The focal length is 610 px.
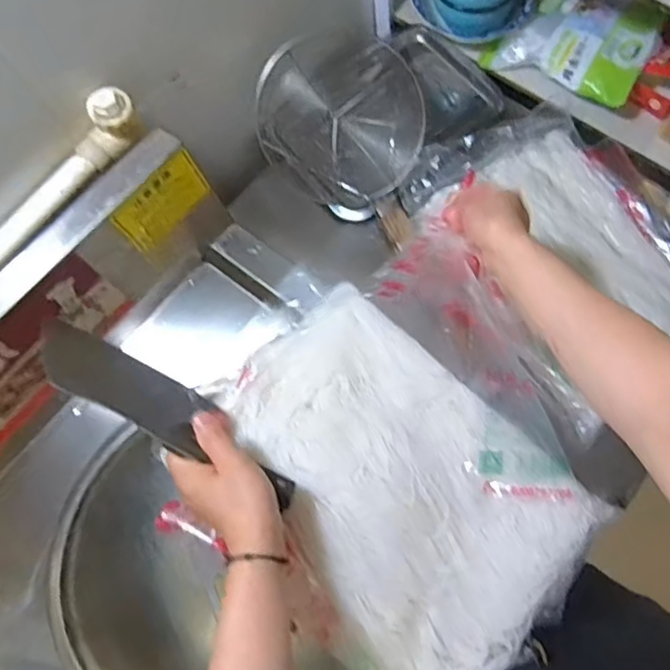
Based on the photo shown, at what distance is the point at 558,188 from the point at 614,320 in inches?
15.83

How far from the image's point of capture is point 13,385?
62.5cm

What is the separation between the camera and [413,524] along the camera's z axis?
56.8cm

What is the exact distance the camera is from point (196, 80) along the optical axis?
917mm

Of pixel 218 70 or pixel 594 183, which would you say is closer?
pixel 594 183

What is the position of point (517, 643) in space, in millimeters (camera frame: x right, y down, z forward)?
(162, 270, 532)

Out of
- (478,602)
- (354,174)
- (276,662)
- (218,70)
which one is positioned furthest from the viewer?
(218,70)

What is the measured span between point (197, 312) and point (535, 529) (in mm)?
430

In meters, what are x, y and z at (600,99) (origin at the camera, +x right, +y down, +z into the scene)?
(0.354, -0.315, 0.760)

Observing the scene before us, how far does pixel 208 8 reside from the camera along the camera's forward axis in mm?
886

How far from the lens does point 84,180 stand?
62.0 cm

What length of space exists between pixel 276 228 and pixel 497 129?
340mm

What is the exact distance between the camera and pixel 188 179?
25.02 inches

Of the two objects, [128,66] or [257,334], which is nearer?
[257,334]

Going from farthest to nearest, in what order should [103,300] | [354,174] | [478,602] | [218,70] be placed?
[218,70] → [354,174] → [103,300] → [478,602]

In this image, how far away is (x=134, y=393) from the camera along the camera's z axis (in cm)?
54.9

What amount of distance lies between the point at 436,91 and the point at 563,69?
190 mm

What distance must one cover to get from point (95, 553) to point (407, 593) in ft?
0.986

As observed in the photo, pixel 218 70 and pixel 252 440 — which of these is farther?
pixel 218 70

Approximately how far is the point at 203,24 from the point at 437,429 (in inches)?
26.61

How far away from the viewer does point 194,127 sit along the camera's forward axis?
0.819m

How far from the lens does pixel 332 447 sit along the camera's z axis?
1.922 feet

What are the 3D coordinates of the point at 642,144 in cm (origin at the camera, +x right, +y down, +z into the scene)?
(43.3, -26.8, 79.8)
